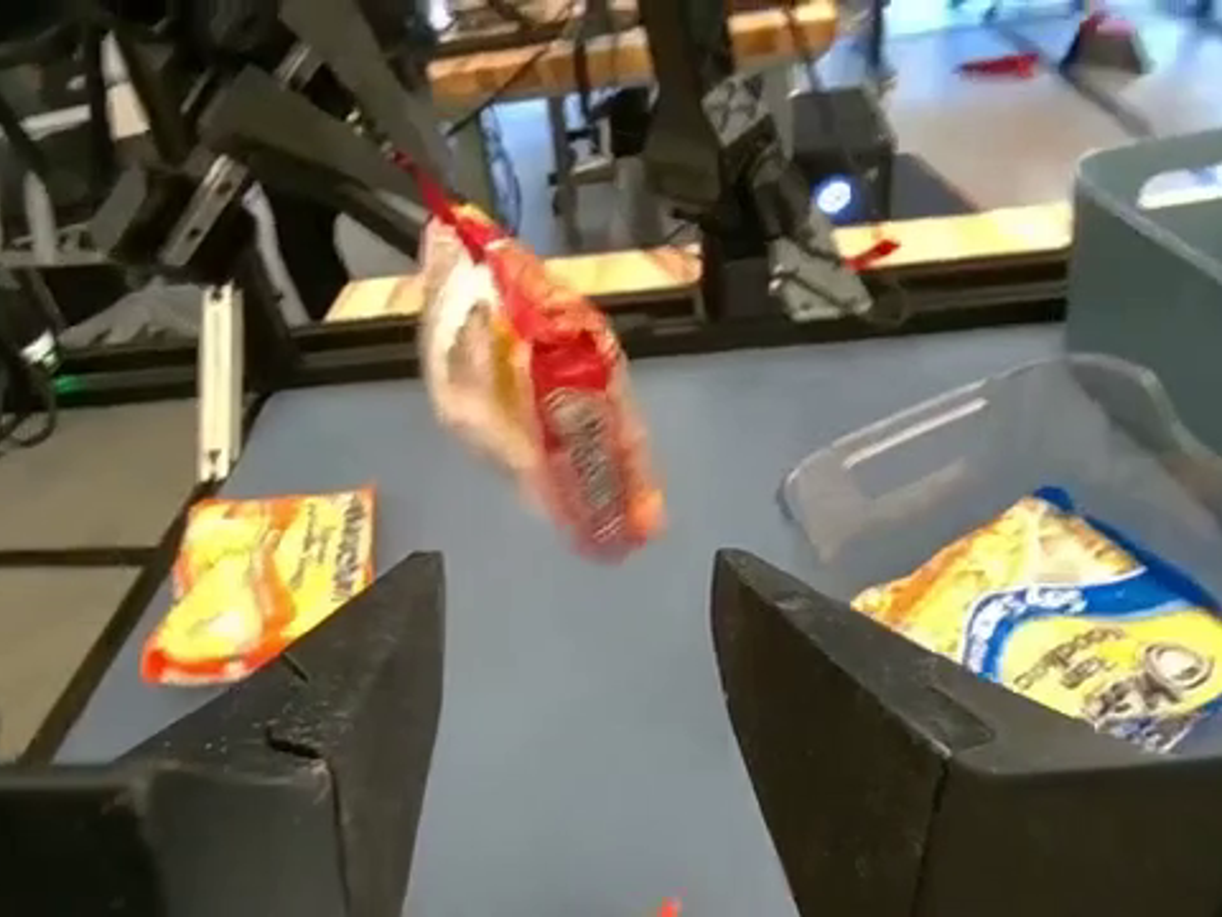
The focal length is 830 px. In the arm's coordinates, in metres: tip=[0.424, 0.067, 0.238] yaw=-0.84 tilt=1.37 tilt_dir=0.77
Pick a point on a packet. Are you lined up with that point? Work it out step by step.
Packet: at (1052, 607)
Spot straight below the gripper: below the image
Offset right in the image: about 0.174 m
Offset up in the image: about 0.165 m
Image right, in the arm's axes = (cos(yaw), sin(yaw)) = (cos(-0.84), sin(-0.84)) = (0.667, -0.745)
Image up, in the arm's axes = (-sin(yaw), cos(yaw)) = (0.745, 0.667)
Move = offset right * image right + offset up * image up = 0.174 * (0.667, -0.745) + 0.165 * (0.745, 0.667) = (0.239, -0.020) m
New position = tip + move = (0.424, 0.067) + (0.239, -0.020) = (0.663, 0.047) m
Distance to move = sqrt(0.239^2 + (-0.020)^2) = 0.240 m
Lined up (within 0.02 m)? 0.240 >= 0.02, so no
